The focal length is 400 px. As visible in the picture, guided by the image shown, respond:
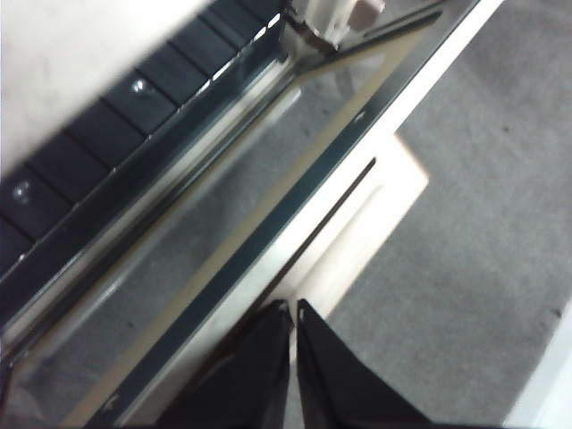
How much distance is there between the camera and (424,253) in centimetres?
32.6

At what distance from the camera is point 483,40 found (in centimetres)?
37.8

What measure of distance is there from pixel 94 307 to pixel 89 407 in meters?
0.19

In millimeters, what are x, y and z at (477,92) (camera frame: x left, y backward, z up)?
(-165, -365, 110)

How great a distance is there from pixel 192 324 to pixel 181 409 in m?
0.03

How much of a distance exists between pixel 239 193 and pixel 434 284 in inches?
6.68

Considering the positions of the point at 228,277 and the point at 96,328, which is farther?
the point at 96,328

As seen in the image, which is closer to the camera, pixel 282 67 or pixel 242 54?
pixel 242 54

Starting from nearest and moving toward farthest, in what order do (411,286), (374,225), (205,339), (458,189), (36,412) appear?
(205,339) < (374,225) < (36,412) < (411,286) < (458,189)

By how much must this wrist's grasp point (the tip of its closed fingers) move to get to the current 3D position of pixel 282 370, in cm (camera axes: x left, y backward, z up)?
(0.3, 2.3, -0.9)

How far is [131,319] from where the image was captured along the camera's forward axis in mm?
275

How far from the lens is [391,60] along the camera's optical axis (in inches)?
5.46

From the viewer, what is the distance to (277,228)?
9.8 centimetres

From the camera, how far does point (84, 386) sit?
0.861 feet

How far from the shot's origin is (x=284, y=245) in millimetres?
98

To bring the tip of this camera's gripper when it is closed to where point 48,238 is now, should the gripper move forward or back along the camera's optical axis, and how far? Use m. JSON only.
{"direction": "forward", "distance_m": 0.098}

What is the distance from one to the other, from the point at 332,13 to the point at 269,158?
0.11 meters

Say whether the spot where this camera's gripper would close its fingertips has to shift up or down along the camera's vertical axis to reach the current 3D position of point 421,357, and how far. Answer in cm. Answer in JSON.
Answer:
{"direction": "down", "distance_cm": 7.9}

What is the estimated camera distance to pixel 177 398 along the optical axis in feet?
0.30

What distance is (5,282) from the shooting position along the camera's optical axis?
0.21 m

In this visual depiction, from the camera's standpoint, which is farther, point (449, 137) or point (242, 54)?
point (449, 137)

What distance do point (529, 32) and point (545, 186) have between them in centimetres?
15.3

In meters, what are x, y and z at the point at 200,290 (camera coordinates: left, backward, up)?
(0.024, -0.105, -0.019)

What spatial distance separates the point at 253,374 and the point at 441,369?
0.899 feet

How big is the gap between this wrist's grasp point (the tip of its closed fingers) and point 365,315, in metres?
0.20

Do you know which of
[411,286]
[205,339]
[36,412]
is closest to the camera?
[205,339]

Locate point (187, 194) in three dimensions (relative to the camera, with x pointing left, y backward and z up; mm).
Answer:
(77, -297, 15)
